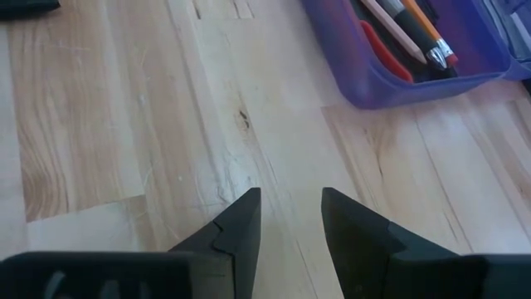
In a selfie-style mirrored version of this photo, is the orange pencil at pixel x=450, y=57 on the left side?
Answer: yes
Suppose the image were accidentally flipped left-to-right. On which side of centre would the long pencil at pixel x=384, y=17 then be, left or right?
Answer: left
